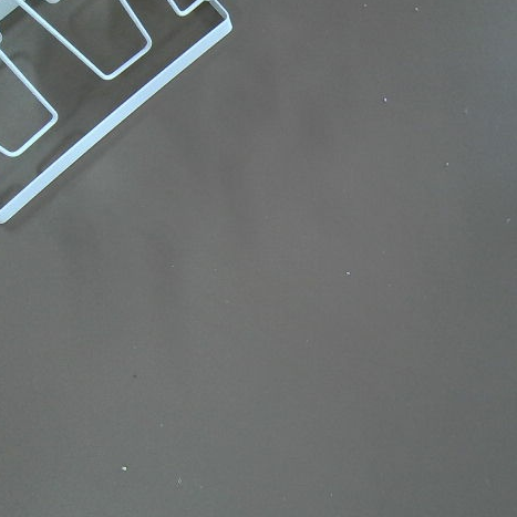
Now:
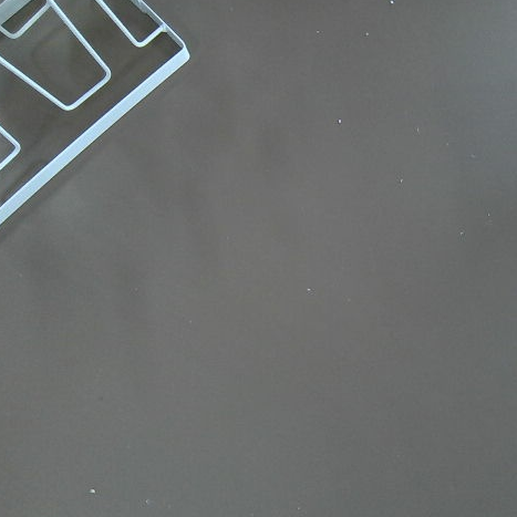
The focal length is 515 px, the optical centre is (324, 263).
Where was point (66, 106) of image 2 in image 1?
[105, 76]
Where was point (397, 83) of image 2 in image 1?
[447, 62]
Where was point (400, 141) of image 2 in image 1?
[447, 122]
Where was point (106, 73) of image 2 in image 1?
[147, 42]
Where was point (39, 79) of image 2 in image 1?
[77, 46]
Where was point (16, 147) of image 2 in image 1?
[53, 116]
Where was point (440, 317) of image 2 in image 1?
[482, 306]
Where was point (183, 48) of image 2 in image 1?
[226, 18]
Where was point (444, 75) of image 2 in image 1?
[496, 55]
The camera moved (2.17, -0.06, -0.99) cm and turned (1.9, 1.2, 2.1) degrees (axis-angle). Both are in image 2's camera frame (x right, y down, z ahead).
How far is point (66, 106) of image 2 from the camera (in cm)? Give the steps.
In image 1: (105, 76)
Lens distortion: small
Without the rotation = (105, 76) rotated by (-1.9, -1.2, -2.1) degrees = (88, 102)
Disparity in x = 88 - 66 = 22 px
Pixels from centre = 88 - 324 = -236 px
Depth = (focal length · move right - pixels from centre · move ahead) / disparity = (515 · 2.17 - (-236) · (-0.99)) / 22 = (1117.55 - 233.64) / 22 = 883.91 / 22 = 40.2 cm
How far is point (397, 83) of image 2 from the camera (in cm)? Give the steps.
In image 1: (447, 62)
Lens distortion: small
Without the rotation = (447, 62) rotated by (-1.9, -1.2, -2.1) degrees = (427, 78)
Disparity in x = 427 - 397 = 30 px
Pixels from centre = 427 - 324 = 103 px
Depth = (focal length · move right - pixels from centre · move ahead) / disparity = (515 · 2.17 - 103 · (-0.99)) / 30 = (1117.55 - (-101.97)) / 30 = 1219.52 / 30 = 40.7 cm
